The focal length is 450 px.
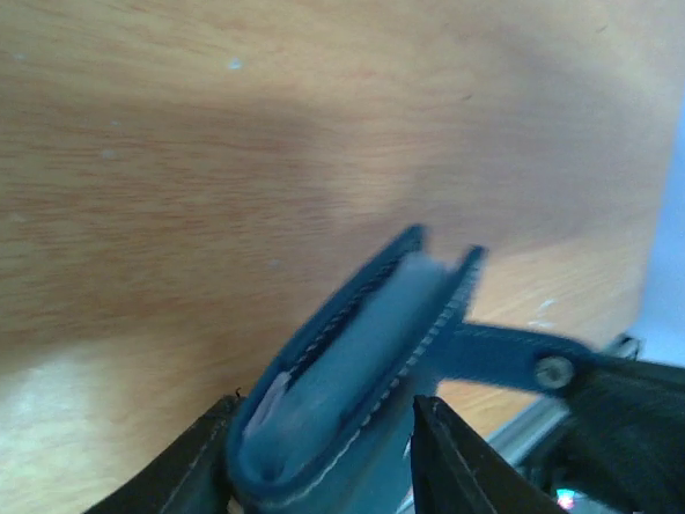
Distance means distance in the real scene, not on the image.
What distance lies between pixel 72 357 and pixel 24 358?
0.033 ft

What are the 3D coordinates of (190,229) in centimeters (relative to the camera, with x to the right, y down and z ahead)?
(-4.2, -0.8, 12.5)

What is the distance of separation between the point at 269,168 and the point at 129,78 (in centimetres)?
4.7

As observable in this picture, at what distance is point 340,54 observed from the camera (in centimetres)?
15.3

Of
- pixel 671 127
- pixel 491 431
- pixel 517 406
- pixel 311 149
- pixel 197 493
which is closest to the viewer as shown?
pixel 197 493

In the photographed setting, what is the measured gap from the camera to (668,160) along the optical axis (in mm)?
576

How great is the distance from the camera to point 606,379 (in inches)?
4.80

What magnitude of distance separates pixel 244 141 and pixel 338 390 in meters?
0.078

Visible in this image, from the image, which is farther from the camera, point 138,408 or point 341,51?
point 341,51

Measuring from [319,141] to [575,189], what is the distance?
0.870 ft

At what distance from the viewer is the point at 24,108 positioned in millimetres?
92

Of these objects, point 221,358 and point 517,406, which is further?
point 517,406

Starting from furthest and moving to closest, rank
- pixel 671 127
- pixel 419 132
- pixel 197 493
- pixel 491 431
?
pixel 671 127, pixel 491 431, pixel 419 132, pixel 197 493

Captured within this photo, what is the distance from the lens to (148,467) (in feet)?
0.208

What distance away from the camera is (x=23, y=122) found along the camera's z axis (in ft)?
0.304

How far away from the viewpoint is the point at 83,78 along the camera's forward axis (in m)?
0.099

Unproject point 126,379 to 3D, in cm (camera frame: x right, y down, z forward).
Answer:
(-5.8, 3.3, 11.9)

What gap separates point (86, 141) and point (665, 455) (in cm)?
16.3

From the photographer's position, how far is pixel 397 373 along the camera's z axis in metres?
0.097

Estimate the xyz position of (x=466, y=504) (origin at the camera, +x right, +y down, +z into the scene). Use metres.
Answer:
(0.018, 0.035, 0.065)

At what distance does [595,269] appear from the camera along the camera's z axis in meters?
0.426

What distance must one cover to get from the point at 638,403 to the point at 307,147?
0.388ft

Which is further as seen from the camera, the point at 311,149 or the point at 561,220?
the point at 561,220
